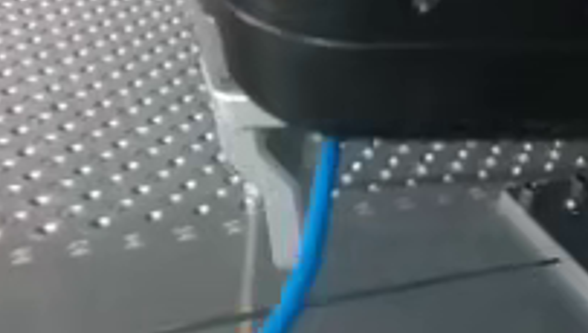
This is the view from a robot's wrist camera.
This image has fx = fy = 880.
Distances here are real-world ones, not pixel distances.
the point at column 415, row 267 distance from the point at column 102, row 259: 12 centimeters
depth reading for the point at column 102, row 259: 34 centimeters
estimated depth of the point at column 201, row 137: 43 centimeters
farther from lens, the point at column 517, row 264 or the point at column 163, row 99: the point at column 163, row 99
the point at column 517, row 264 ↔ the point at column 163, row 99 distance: 20 centimeters
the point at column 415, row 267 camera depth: 35 centimeters
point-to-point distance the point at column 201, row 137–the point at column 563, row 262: 18 centimeters
